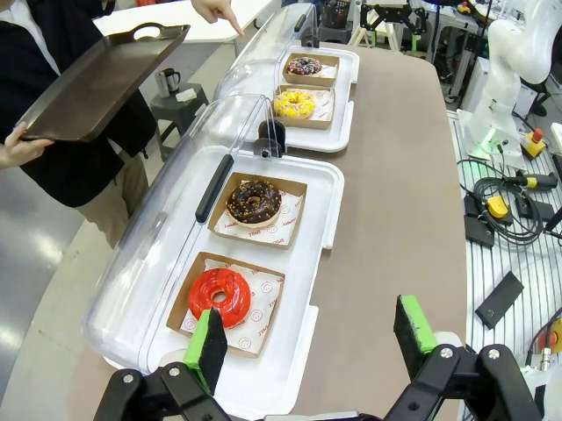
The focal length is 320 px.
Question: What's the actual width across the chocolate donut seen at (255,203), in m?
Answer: about 0.092 m

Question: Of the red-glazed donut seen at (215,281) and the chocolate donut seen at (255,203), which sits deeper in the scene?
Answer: the chocolate donut

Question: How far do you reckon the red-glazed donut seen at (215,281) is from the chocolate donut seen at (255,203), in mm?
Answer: about 151 mm

